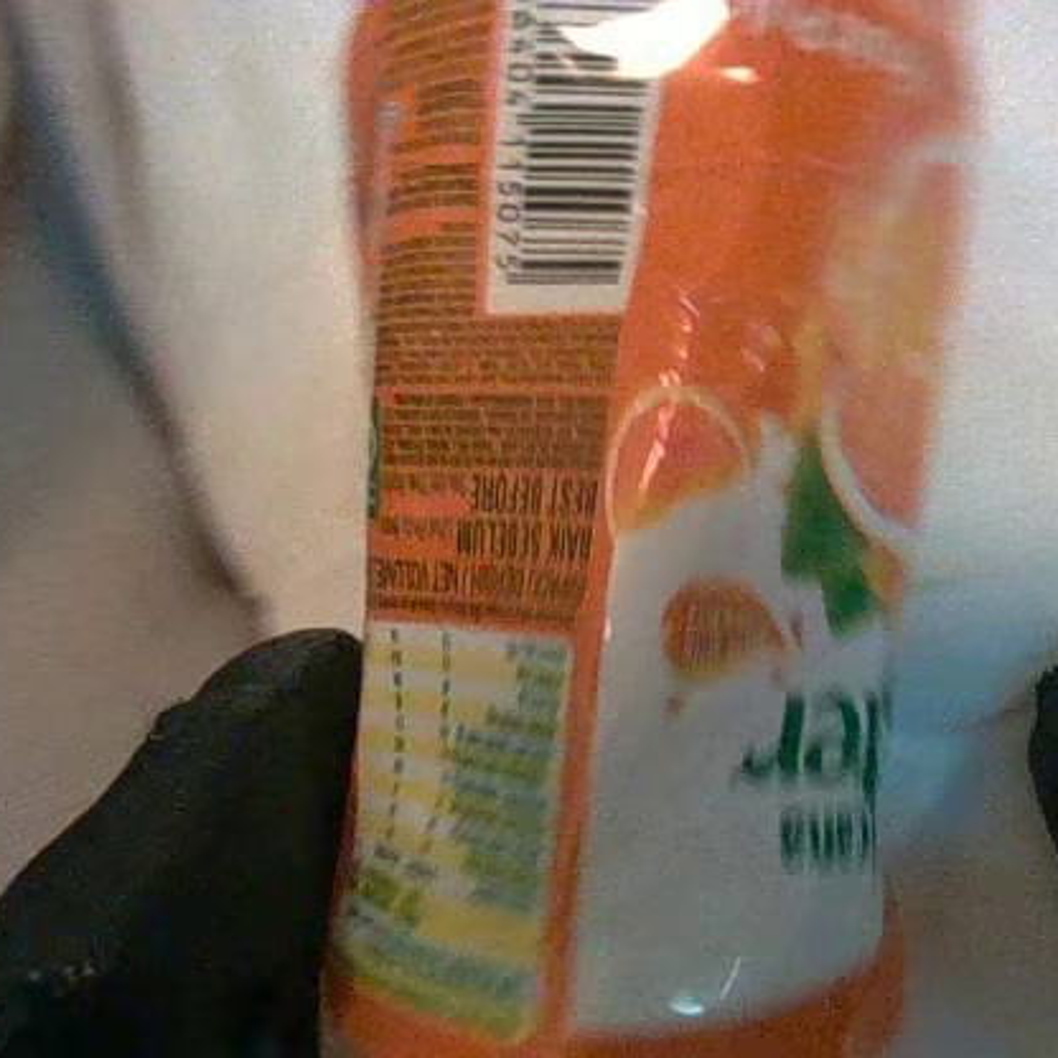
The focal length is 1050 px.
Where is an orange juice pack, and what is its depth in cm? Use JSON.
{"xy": [659, 222], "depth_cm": 6.7}
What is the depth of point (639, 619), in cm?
6.8
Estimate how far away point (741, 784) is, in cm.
7.0
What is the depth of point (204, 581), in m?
0.160
